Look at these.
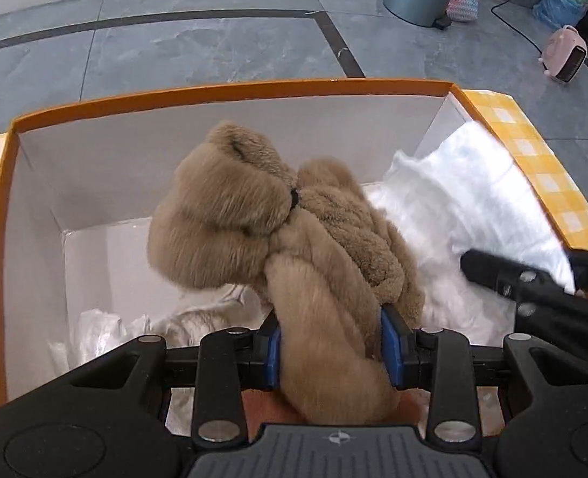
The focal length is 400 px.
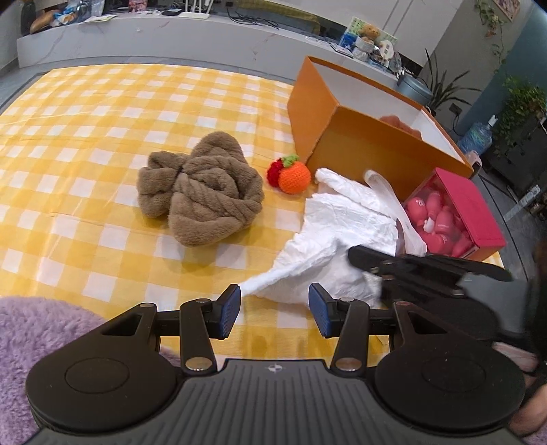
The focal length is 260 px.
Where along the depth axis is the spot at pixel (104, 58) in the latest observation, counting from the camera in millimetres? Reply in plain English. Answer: Looks like 1182 millimetres.
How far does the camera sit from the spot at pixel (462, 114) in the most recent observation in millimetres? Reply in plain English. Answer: The spot at pixel (462, 114) in the most recent observation sits about 1852 millimetres away.
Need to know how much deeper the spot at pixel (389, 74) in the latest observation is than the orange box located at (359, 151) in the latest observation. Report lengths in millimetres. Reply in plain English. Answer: By about 1182 millimetres.
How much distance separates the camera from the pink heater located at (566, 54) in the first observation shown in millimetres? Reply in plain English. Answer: Maybe 1260 millimetres.
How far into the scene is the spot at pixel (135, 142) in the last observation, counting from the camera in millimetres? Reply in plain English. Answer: It's 298 millimetres away.
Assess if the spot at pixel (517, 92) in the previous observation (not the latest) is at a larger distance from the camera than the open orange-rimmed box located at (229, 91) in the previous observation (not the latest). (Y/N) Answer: Y.
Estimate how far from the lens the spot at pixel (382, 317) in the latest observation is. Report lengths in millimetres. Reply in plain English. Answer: Approximately 91 millimetres.
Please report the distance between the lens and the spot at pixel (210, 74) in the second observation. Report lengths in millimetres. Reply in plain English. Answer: It's 458 millimetres away.
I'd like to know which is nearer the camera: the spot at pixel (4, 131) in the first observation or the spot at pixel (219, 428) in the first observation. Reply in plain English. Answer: The spot at pixel (219, 428) in the first observation, by the look of it.
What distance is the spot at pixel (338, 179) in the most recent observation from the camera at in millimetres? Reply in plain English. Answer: 301 millimetres.
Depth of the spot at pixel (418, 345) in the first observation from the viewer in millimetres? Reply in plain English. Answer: About 106 millimetres.
